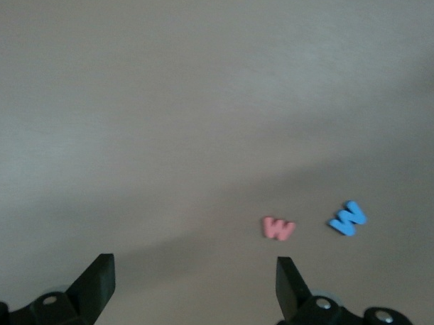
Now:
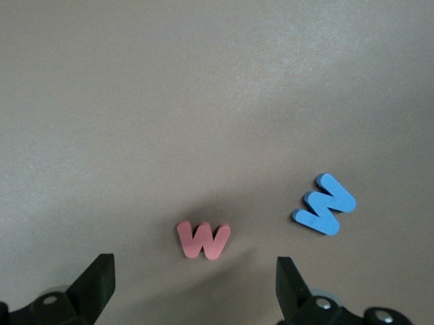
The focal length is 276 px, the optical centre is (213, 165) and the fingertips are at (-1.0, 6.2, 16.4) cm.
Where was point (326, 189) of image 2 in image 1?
[349, 209]
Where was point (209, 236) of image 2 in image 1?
[282, 227]
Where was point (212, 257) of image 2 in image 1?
[281, 239]
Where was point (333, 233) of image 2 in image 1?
[350, 235]
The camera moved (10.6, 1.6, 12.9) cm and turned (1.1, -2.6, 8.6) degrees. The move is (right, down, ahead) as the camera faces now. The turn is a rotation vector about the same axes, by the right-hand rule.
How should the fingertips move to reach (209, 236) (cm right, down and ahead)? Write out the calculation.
Match in image 1: (282, 227)
Lens distortion: small
With the camera's turn undone = (282, 227) rotated by (-1.1, 2.6, -8.6) degrees = (305, 221)
Parallax in x = 305 - 209 = 96 px
Pixels from centre = 305 - 213 = 92 px
Depth = (focal length × move right - pixels from centre × move ahead) / parallax = (276 × 10.6 - 92 × 12.9) / 96 = (2925.6 - 1186.8) / 96 = 1738.8 / 96 = 18.1 cm
Right of the camera = (x - centre x) × depth / focal length = (209 - 213) × 18.1 / 276 = -0.3 cm
Down from the camera = (y - centre y) × depth / focal length = (236 - 165) × 18.1 / 276 = 4.7 cm
From the fingertips = (right, down, depth) - fingertips = (-0.3, 4.7, 18.1) - (-1.0, 6.2, 16.4) = (0.7, -1.5, 1.7) cm
Between the fingers? no
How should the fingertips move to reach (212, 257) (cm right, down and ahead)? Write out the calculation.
Match in image 1: (281, 239)
Lens distortion: small
With the camera's turn undone = (281, 239) rotated by (-1.1, 2.6, -8.6) degrees = (306, 234)
Parallax in x = 306 - 212 = 94 px
Pixels from centre = 306 - 213 = 93 px
Depth = (focal length × move right - pixels from centre × move ahead) / parallax = (276 × 10.6 - 93 × 12.9) / 94 = (2925.6 - 1199.7) / 94 = 1725.9 / 94 = 18.4 cm
Right of the camera = (x - centre x) × depth / focal length = (212 - 213) × 18.4 / 276 = -0.1 cm
Down from the camera = (y - centre y) × depth / focal length = (257 - 165) × 18.4 / 276 = 6.1 cm
From the fingertips = (right, down, depth) - fingertips = (-0.1, 6.1, 18.4) - (-1.0, 6.2, 16.4) = (0.9, -0.1, 2.0) cm
Between the fingers? no
